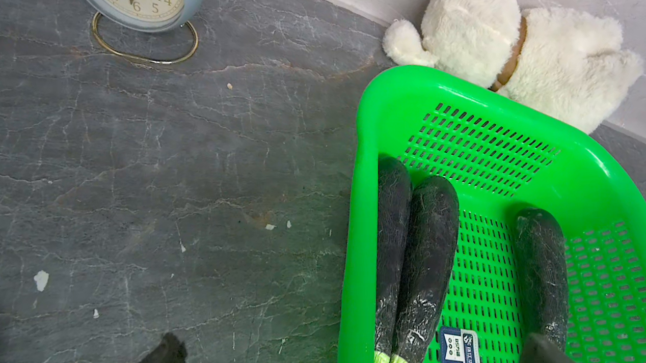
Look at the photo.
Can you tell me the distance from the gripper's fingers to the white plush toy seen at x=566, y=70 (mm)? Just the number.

384

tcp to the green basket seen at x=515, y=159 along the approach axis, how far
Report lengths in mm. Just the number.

217

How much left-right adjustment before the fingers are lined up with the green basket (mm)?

right: 147

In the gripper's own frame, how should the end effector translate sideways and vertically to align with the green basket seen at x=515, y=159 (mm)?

right: 147 and down: 45

